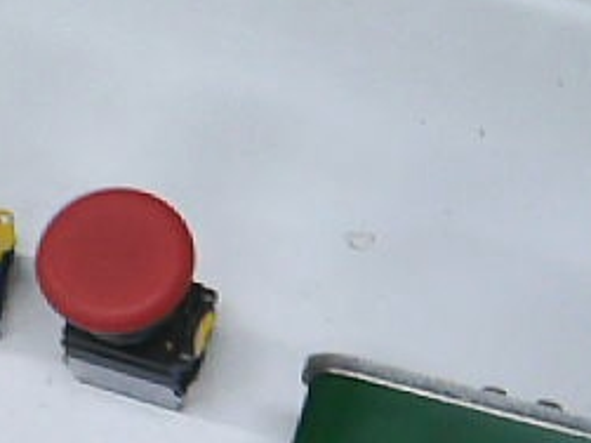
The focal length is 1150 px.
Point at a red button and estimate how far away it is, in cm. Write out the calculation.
Location: (114, 267)
Endpoints: (62, 315), (171, 206)
Span in pixels = √((171 − 62)² + (315 − 206)²) = 154 px
Actual span ≈ 3.7 cm
Distance = focal length × actual span / span in pixels = 1150 × 3.7 / 154 = 27.6 cm
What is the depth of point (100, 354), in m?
0.310
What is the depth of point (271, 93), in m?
0.378
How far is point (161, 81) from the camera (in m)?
0.378
